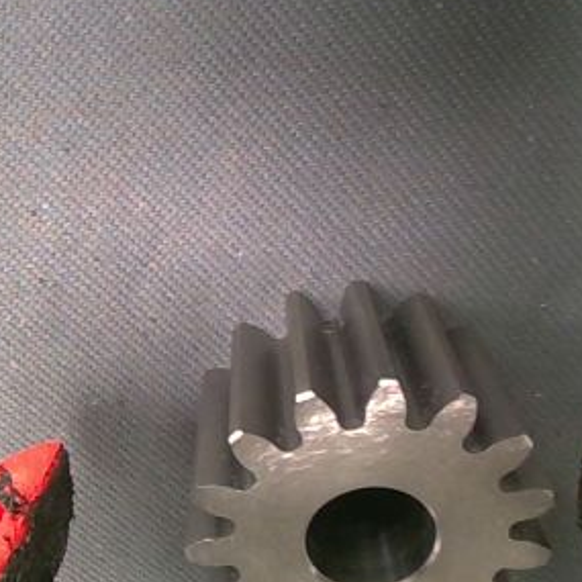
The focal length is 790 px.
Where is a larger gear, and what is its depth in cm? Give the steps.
Pixel: (399, 538)
Edges: (199, 459), (549, 494)
Span in pixels = √((549 − 199)² + (494 − 459)²) = 352 px
Actual span ≈ 4.0 cm
Depth = focal length × actual span / span in pixels = 790 × 4.0 / 352 = 9.0 cm
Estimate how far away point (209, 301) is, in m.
0.106
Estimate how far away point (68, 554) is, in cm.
12.3
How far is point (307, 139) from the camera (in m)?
0.098
